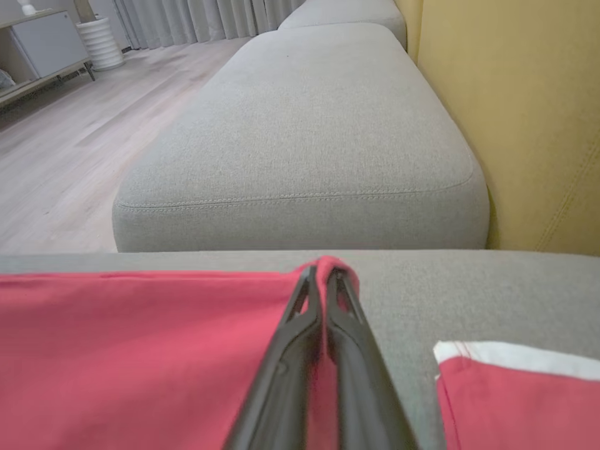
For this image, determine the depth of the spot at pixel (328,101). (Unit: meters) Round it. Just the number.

0.55

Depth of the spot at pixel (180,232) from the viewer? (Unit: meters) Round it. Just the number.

0.43

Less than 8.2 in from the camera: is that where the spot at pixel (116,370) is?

Yes.

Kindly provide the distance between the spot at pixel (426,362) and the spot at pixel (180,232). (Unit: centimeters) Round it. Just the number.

36

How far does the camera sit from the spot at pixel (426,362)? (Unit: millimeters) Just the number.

174

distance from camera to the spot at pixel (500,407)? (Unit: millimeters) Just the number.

123

